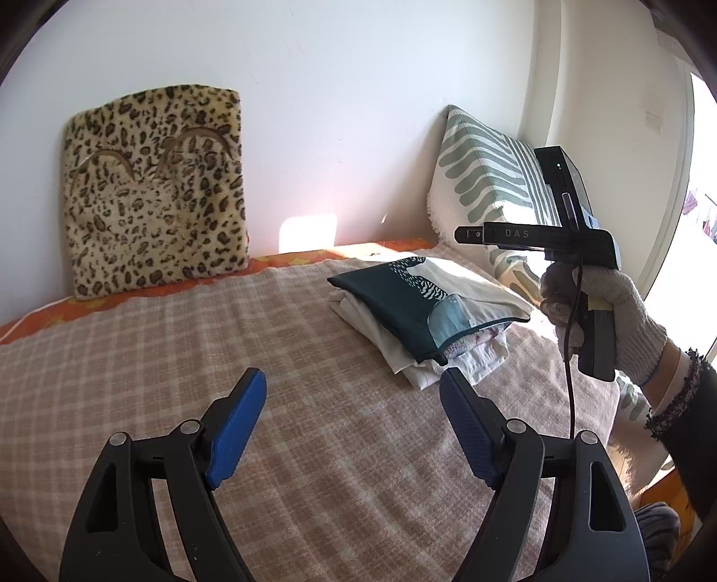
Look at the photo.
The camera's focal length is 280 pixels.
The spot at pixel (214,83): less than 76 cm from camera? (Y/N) Y
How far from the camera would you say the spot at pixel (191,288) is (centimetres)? The depth is 40.2 cm.
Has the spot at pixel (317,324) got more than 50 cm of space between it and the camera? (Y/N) N
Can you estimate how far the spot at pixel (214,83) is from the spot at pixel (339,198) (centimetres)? They're about 41.5 cm apart.
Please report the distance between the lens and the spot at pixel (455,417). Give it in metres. It's about 0.094 m away.
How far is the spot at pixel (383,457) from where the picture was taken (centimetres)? 23.3 cm from the camera.
